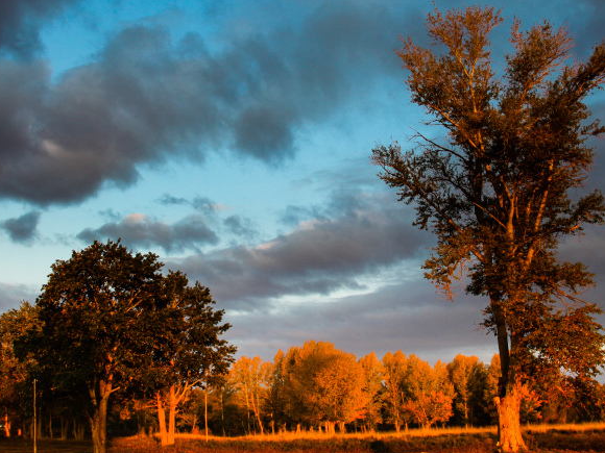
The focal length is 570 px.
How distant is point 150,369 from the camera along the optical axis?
125 feet

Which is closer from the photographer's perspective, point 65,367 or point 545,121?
point 545,121

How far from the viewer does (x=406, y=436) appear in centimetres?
4934

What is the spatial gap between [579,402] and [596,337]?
3.69 meters

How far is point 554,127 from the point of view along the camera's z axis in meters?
30.1

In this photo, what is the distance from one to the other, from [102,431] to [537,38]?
36203 mm

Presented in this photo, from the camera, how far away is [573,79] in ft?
99.3

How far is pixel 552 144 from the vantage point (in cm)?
2938

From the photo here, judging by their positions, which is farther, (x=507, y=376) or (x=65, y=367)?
(x=65, y=367)

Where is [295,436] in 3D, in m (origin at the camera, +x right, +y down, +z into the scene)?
(-0.76, 22.37, 60.99)

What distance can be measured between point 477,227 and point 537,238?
10.1 feet

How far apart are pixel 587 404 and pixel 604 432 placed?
673 inches

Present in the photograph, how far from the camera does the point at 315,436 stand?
2372 inches

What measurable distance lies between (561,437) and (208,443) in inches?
1123

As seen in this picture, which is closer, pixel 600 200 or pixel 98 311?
pixel 600 200

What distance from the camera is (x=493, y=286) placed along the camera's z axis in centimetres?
2977

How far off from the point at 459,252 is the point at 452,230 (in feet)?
9.71

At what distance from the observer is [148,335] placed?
3837 centimetres

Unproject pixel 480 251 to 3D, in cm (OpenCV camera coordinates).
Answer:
(938, 133, 3066)

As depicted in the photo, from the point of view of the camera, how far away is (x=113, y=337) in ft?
124

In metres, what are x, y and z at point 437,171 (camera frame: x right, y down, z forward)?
(7.68, -3.15, 32.97)
